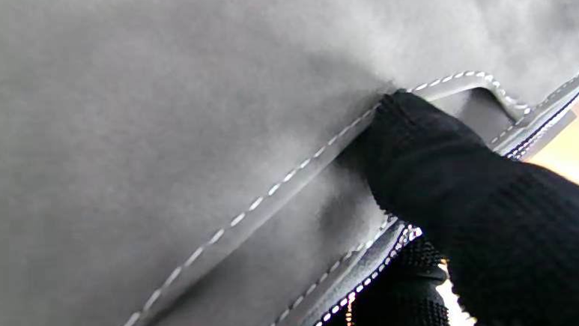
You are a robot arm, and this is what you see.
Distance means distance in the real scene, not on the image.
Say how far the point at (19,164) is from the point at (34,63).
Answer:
Close to 0.9 inches.
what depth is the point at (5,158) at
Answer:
That's 3.0 inches.
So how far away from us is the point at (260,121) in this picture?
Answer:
Roughly 3.7 inches from the viewpoint.
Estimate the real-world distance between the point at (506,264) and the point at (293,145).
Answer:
That's roughly 2.0 inches.
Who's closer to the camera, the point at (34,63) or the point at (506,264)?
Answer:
I'd say the point at (506,264).
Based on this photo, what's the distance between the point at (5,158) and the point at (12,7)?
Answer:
It comes to 1.3 inches.
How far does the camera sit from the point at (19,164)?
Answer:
It's 3.1 inches away.
